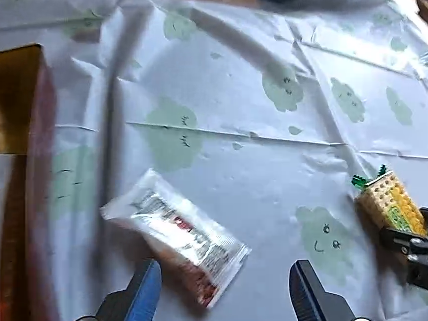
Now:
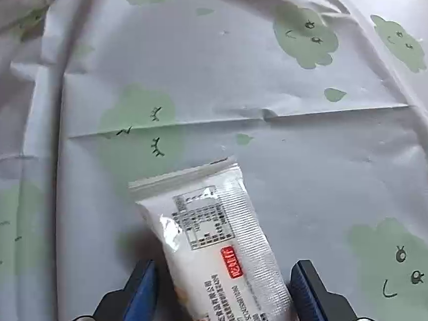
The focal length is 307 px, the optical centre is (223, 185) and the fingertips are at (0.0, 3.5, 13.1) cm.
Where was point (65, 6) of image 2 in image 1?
[116, 25]
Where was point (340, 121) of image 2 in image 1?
[297, 147]
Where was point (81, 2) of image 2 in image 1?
[127, 25]
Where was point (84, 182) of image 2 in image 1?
[136, 153]
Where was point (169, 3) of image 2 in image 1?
[192, 43]
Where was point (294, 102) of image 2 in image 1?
[269, 130]
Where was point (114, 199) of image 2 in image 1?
[155, 167]
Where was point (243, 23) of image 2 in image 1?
[242, 70]
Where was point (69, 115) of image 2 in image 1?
[125, 108]
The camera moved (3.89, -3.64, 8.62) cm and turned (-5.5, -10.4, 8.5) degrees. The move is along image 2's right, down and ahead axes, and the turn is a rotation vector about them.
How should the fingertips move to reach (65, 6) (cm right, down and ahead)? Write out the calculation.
Same point in image 1: (116, 25)
Lens distortion: too large to triangulate
Estimated depth ~ 19.0 cm
Right of the camera ~ -12.6 cm
Down from the camera ~ -14.3 cm
Offset = (right, down, depth) - fingertips = (-12.6, -14.3, 19.0) - (0.0, 3.5, 13.1) = (-12.6, -17.8, 5.9) cm
Is that point where the fingertips would close? no
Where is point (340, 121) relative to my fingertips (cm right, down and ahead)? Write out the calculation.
Same point in image 1: (297, 147)
Lens distortion: large, but it has little effect on this depth
With the camera's turn undone = (297, 147) rotated by (5.5, 10.4, -8.5) degrees = (352, 97)
Disparity in y = 97 - 121 = -24 px
Pixels from centre = 97 - 185 = -88 px
Depth = (focal length * move down - pixels from centre * move ahead) / disparity = (307 * (-3.64) - (-88) * 8.62) / (-24) = (-1117.48 - (-758.56)) / (-24) = -358.92 / (-24) = 15.0 cm
Right of the camera ~ 6.1 cm
Down from the camera ~ -3.3 cm
Offset = (right, down, depth) - fingertips = (6.1, -3.3, 15.0) - (0.0, 3.5, 13.1) = (6.1, -6.8, 1.9) cm
Is that point where the fingertips would close? no
